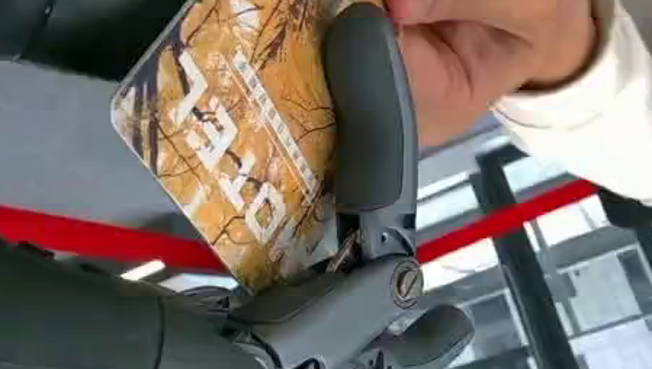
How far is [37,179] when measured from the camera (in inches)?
87.26

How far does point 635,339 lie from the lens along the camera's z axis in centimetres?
272.4

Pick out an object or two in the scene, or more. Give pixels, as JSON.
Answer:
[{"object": "patterned card", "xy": [238, 114]}]

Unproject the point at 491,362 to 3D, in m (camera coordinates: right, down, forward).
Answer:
(0.795, 0.851, 2.996)

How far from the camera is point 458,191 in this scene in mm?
3457

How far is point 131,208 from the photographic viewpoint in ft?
8.672

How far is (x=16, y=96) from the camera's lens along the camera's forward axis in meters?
1.783

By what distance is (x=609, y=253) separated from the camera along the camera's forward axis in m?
2.832

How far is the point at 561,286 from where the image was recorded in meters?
2.907

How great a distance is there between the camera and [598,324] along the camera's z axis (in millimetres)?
2800
